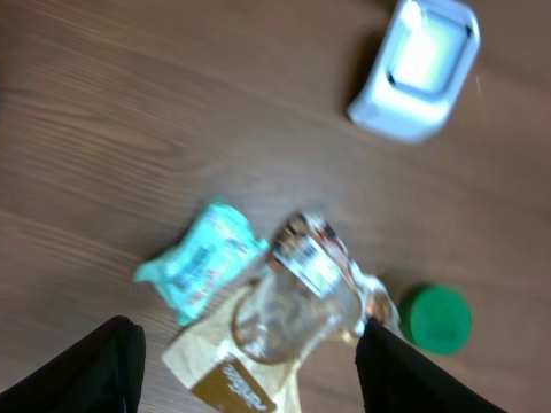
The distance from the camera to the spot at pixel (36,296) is 35.6 cm.
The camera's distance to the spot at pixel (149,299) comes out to 38.2 cm.
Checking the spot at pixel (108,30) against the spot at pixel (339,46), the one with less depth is the spot at pixel (108,30).
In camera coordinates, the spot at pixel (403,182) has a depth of 46.1 cm.
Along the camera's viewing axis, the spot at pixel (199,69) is 41.1 cm out.
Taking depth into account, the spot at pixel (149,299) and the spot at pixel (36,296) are 11.2 cm apart.
